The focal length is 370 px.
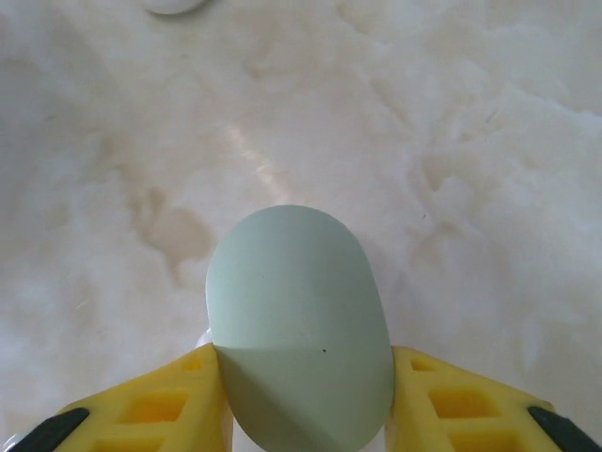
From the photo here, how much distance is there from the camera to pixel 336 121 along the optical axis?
0.149 metres

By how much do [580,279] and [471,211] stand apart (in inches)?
1.67

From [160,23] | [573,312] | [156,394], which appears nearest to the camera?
[156,394]

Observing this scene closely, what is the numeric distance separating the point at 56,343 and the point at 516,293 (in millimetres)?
192

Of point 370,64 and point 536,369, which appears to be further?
point 370,64

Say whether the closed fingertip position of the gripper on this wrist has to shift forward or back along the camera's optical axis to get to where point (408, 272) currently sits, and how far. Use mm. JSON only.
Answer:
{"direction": "forward", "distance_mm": 45}

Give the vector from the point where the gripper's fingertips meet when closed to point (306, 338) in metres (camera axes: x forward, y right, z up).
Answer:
(-0.013, 0.000, 0.012)

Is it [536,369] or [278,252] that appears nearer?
[278,252]

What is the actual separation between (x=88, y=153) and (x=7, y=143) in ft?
0.156

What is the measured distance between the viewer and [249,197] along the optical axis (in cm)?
15.3

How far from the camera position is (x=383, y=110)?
0.477ft

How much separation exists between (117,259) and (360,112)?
0.401 ft

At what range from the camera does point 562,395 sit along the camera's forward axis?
0.125m

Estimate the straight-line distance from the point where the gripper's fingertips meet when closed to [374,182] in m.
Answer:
0.079

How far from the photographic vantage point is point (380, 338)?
81 millimetres

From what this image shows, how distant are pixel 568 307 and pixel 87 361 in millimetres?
192

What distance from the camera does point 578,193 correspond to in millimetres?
129

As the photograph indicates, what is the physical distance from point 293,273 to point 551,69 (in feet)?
0.417

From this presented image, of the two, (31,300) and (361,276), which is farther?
(31,300)

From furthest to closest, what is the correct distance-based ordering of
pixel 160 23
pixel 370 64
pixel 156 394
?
1. pixel 160 23
2. pixel 370 64
3. pixel 156 394

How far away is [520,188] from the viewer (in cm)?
13.3

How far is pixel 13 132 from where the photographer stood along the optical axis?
0.181 meters

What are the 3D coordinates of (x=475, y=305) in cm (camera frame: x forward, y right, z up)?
(13.3, 6.3, -2.7)

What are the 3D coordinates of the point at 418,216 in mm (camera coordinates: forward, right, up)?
(139, 44, 5)

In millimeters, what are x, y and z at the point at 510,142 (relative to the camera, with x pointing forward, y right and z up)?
(135, 77, 32)

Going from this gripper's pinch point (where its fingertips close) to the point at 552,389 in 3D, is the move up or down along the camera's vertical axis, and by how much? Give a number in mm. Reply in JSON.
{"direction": "down", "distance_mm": 19}

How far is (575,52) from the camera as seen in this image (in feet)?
0.437
